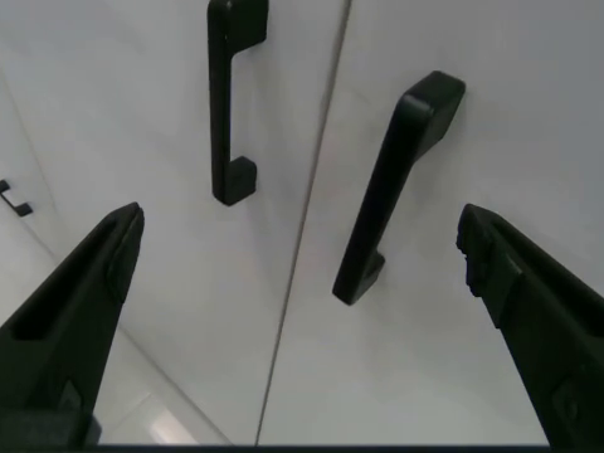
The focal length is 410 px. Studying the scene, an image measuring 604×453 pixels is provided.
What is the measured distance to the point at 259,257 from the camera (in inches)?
9.26

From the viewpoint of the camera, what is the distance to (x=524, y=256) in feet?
0.324

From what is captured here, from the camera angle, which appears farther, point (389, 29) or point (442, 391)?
point (442, 391)

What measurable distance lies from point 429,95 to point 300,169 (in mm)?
78

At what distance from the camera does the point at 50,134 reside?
0.384 m

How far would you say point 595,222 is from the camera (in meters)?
0.112

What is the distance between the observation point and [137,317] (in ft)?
1.727

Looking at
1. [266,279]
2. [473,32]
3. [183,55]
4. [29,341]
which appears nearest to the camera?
[29,341]

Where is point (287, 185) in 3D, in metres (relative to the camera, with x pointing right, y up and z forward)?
(-0.007, 0.018, 0.186)

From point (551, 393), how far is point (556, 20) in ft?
0.260

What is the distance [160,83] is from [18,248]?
815 millimetres

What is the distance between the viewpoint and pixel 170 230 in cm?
30.3

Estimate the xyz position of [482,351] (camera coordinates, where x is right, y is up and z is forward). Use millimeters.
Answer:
(67, -47, 160)

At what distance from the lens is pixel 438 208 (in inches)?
5.56

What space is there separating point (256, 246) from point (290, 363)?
95 mm

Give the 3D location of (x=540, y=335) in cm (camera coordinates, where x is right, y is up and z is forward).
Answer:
(4.8, -2.2, 8.6)

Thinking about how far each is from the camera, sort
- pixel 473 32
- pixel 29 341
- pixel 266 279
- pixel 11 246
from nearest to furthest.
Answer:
pixel 29 341 < pixel 473 32 < pixel 266 279 < pixel 11 246

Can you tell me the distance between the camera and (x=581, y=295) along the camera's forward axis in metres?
0.086

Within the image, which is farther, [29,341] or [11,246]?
[11,246]

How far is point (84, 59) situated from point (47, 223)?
45.4cm

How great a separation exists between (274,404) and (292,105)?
10.49 inches

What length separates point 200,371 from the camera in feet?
1.473

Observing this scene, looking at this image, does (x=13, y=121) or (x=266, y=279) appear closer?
(x=266, y=279)
